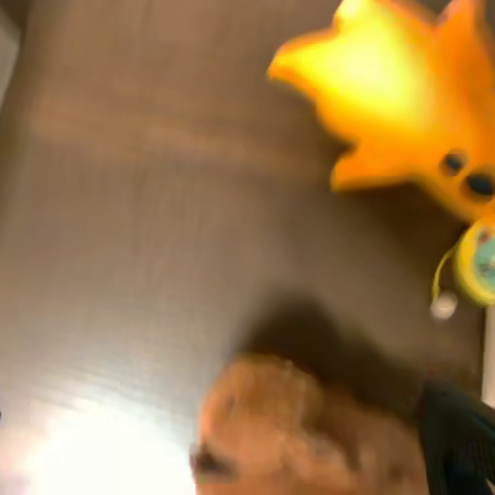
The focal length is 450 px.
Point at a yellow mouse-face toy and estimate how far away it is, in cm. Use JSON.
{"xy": [396, 73], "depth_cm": 19.6}
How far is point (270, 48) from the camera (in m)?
0.267
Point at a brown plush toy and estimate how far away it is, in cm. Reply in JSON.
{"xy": [293, 439], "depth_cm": 17.3}
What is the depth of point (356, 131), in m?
0.224
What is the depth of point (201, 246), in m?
0.259
